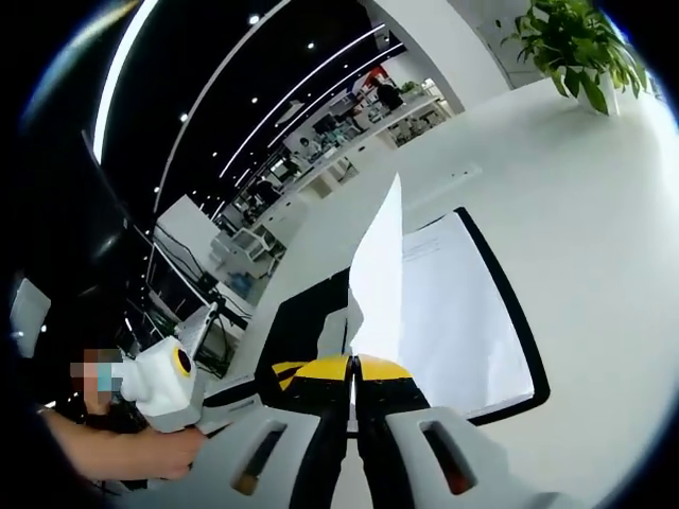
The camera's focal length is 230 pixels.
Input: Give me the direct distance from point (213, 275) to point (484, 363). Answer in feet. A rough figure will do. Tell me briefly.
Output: Close to 15 ft.
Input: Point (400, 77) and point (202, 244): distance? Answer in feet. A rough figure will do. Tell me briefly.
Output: About 21 ft.
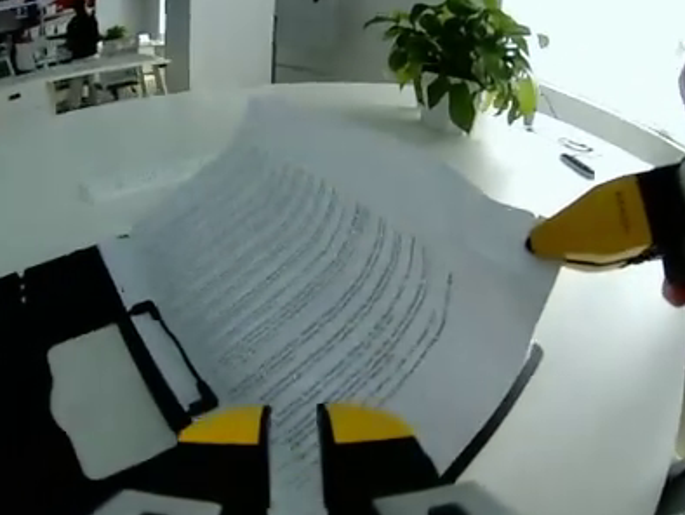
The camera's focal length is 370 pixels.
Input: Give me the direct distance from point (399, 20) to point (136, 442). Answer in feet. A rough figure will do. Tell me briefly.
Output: Close to 3 ft.
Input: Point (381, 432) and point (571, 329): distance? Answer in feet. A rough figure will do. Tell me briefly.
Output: About 1 ft.
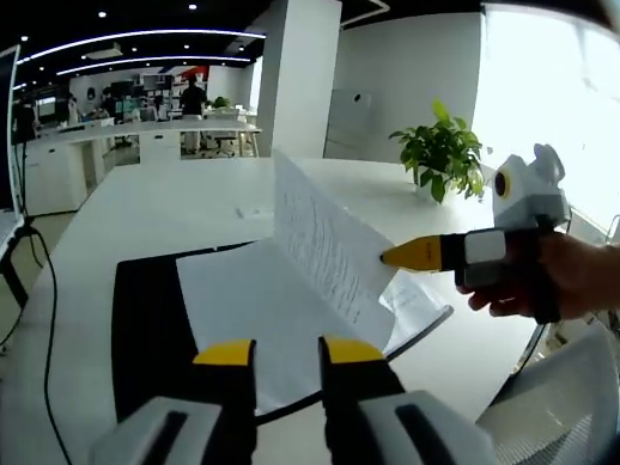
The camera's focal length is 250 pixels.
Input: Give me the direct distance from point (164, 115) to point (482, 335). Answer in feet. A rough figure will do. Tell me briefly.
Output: Close to 16 ft.
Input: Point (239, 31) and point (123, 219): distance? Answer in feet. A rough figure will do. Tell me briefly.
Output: About 18 ft.
